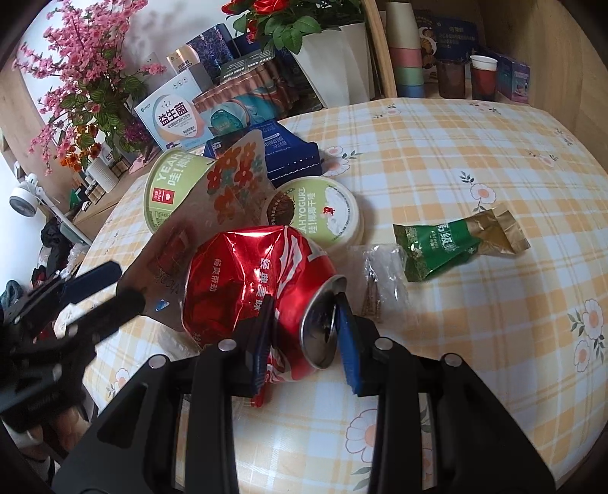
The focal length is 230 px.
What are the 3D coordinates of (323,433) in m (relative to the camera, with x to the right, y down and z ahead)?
(0.012, 0.122, 0.114)

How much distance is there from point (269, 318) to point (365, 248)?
10.5 cm

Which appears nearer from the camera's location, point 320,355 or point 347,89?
point 320,355

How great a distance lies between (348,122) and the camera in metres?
0.345

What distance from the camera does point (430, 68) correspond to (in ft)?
1.369

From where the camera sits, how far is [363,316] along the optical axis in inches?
6.08

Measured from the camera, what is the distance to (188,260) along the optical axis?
0.141 meters

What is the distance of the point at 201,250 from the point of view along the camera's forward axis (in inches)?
5.45

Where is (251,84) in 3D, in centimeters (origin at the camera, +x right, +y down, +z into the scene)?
(-10.9, -32.7, 39.4)

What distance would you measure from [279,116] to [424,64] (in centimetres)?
41.2

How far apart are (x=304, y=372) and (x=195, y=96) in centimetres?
66.5

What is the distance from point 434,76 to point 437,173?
1.495ft

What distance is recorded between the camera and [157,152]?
2.715ft

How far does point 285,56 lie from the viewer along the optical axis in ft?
1.522

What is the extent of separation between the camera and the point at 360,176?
0.251m

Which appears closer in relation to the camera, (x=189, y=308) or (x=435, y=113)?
(x=189, y=308)

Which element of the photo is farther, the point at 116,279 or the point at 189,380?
the point at 116,279

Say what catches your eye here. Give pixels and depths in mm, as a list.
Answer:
- crushed red drink can (247, 281): 139 mm
